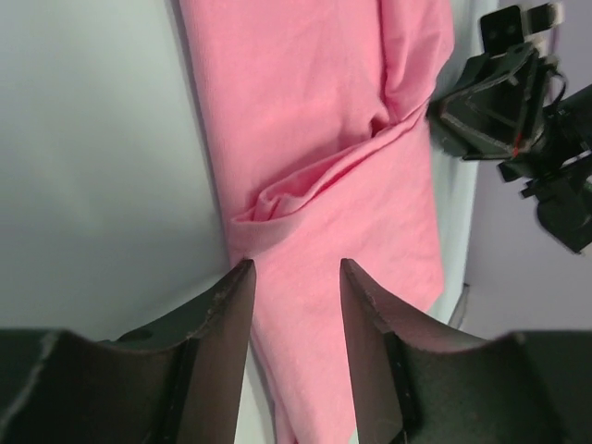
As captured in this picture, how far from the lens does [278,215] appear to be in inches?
5.91

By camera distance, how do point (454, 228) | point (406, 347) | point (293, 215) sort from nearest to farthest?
point (406, 347), point (293, 215), point (454, 228)

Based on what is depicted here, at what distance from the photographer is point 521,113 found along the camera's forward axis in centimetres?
29.8

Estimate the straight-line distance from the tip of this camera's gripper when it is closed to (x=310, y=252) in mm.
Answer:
41

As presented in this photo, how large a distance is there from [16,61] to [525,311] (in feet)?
2.794

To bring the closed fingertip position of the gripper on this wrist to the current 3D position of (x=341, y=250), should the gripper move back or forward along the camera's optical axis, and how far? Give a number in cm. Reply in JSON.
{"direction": "forward", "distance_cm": 6.7}

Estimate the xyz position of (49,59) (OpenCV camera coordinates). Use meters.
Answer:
(-0.057, -0.036, 0.082)

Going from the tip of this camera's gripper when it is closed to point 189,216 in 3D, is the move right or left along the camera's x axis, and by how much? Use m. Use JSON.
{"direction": "left", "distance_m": 0.036}

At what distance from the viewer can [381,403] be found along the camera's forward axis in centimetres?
7.8

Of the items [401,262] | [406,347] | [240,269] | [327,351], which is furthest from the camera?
[401,262]

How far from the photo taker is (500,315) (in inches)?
29.74

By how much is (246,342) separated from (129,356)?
0.089 m

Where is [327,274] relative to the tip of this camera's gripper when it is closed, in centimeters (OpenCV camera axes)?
(1.9, 1.4, 5.6)

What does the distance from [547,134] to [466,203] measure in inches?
8.97

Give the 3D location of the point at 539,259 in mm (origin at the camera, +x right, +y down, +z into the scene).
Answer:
(438, 74, 646)

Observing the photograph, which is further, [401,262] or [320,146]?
[401,262]

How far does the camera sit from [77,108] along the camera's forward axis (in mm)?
89

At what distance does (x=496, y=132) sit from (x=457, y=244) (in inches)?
11.99

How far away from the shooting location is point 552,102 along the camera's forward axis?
0.349 metres

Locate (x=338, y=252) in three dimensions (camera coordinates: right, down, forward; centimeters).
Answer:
(2.4, 2.0, 21.4)

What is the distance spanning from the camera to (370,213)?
0.789 feet

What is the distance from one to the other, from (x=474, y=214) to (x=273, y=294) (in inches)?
23.72

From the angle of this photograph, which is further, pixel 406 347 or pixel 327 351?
pixel 327 351

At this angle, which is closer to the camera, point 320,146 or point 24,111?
point 24,111

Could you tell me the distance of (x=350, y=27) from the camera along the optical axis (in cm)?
17.4

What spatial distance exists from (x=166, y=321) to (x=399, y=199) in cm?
22.2

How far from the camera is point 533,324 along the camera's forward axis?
0.720m
